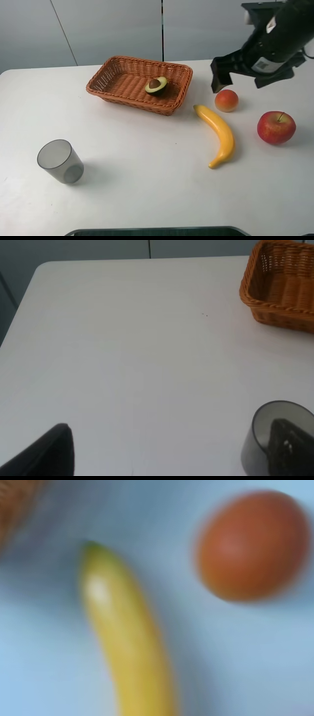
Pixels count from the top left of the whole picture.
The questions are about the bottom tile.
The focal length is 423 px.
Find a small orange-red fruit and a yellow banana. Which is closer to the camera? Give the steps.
Small orange-red fruit: pixel (252, 543), depth: about 22.0 cm
Yellow banana: pixel (129, 668), depth: about 24.4 cm
Compare the depths: 22.0 < 24.4
Closer: small orange-red fruit
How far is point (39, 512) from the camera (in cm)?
28.2
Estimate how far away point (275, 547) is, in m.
0.219
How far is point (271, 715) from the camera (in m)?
0.270
